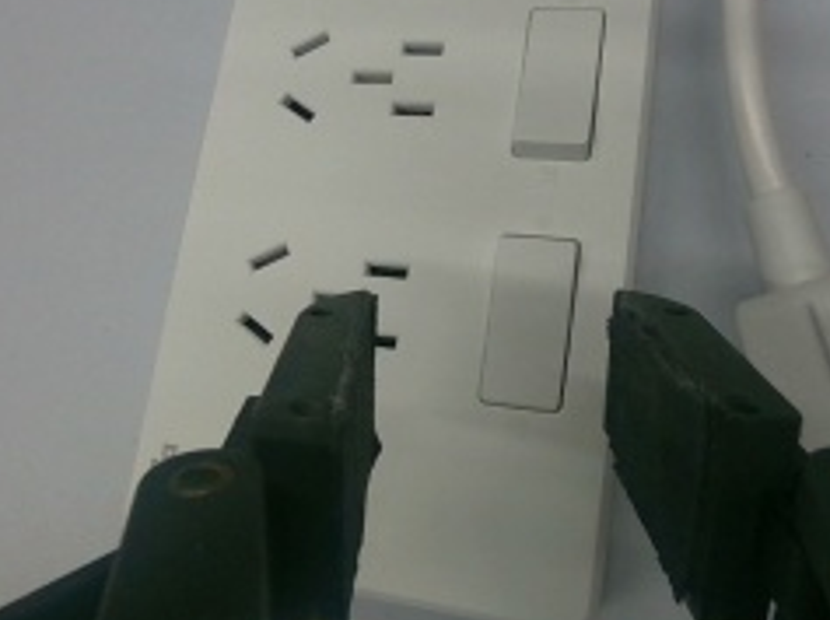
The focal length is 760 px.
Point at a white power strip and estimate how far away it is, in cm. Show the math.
Pixel: (418, 176)
Edges: (191, 217), (630, 262)
Size in the image = sqrt((630 - 191)**2 + (262 - 217)**2) = 441 px
Actual size ~ 8.3 cm
Depth = focal length * actual size / size in the image = 760 * 8.3 / 441 = 14.3 cm
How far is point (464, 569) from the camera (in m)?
0.123
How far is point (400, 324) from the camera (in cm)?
13.4
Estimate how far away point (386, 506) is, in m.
0.128
